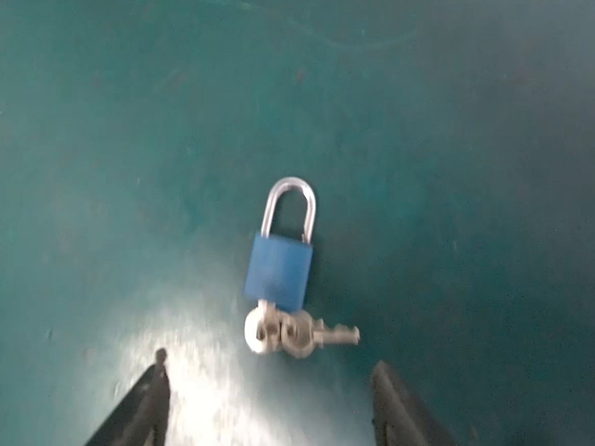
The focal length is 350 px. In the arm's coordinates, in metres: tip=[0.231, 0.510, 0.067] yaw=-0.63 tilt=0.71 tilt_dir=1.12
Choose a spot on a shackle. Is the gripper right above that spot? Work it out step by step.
Shackle: at (268, 211)
Going straight down, the gripper lands at: (284, 349)
Offset right in the image ≈ -0.006 m
Offset up in the image ≈ 0.051 m
Image right, in the arm's axes = (cos(yaw), sin(yaw)) = (cos(-0.63), sin(-0.63)) = (0.808, -0.589)
Image up, in the arm's axes = (-sin(yaw), cos(yaw)) = (0.589, 0.808)
Move = offset right · image right + offset up · image up = -0.006 · (0.808, -0.589) + 0.051 · (0.589, 0.808) = (0.025, 0.045) m
Goal = tip + move = (0.231, 0.510) + (0.025, 0.045) = (0.256, 0.555) m
Distance to move = √(0.025² + 0.045²) = 0.051 m
Lined up (within 0.02 m)? 0.051 ≥ 0.02, so no
